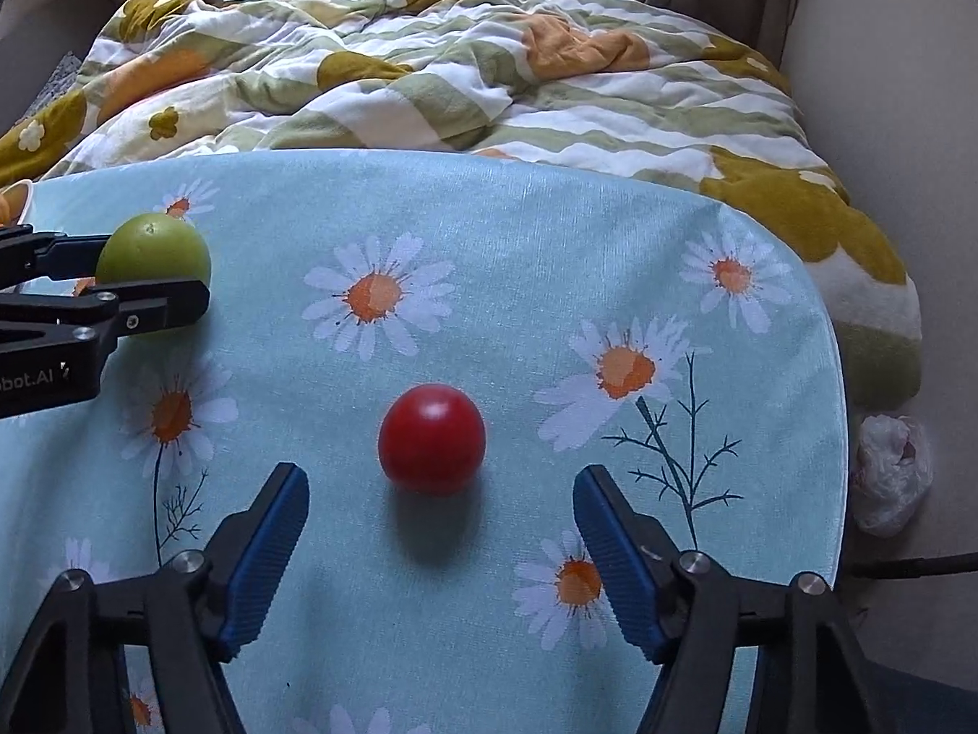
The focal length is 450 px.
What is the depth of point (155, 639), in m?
0.049
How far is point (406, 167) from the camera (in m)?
0.207
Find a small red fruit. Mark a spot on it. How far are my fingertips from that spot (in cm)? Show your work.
Where the fingertips would meet: pixel (440, 480), depth ≈ 12.9 cm
Small red fruit: pixel (431, 440), depth ≈ 11.9 cm
Ahead = object depth − fingertip depth = 11.9 − 12.9 = -1.0 cm
Right of the fingertips ≈ -0.3 cm
Down from the fingertips ≈ -1.4 cm
Total distance = √(ahead² + right² + down²) = √((-1.0)² + (-0.3)² + (-1.4)²) = 1.7 cm
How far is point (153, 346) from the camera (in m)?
0.175
